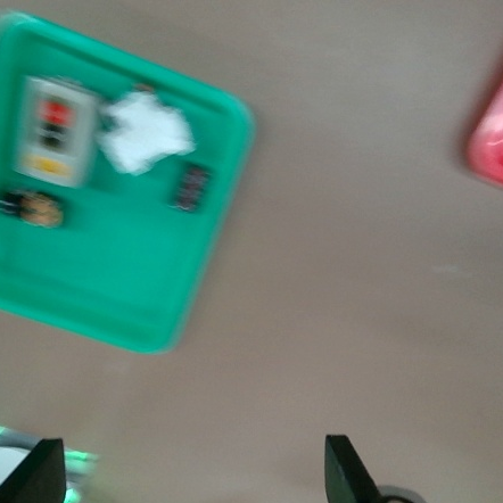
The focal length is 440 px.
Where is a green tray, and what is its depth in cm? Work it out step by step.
Location: (114, 275)
Edge pixels: (39, 320), (131, 55)
Span in pixels = sqrt((131 - 39)**2 + (320 - 55)**2) = 281 px
Physical span ~ 32.8 cm
Depth = focal length * physical span / span in pixels = 440 * 32.8 / 281 = 51.4 cm
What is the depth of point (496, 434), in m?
0.65
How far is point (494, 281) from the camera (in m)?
0.55
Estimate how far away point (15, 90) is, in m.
0.45
